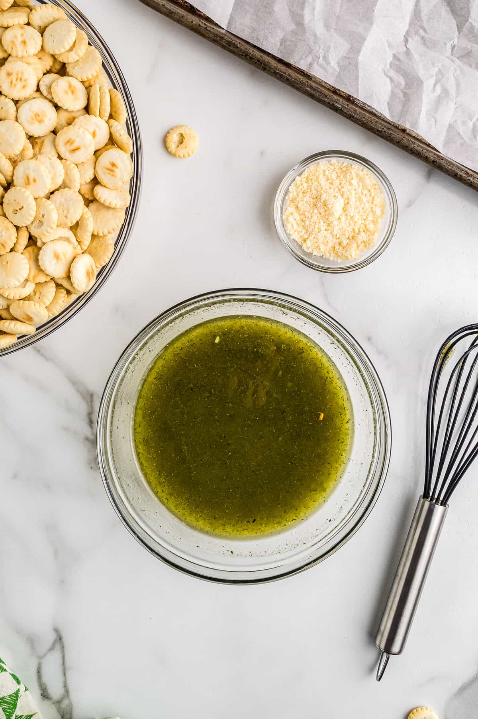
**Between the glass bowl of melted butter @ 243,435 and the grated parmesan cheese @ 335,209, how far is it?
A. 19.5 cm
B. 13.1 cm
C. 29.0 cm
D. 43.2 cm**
B

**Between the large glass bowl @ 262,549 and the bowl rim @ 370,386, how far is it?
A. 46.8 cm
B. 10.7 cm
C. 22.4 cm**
B

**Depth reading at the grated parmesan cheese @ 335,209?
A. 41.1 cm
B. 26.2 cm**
A

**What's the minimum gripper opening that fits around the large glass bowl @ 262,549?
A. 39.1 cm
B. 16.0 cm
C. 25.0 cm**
B

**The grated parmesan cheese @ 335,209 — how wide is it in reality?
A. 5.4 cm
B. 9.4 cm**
A

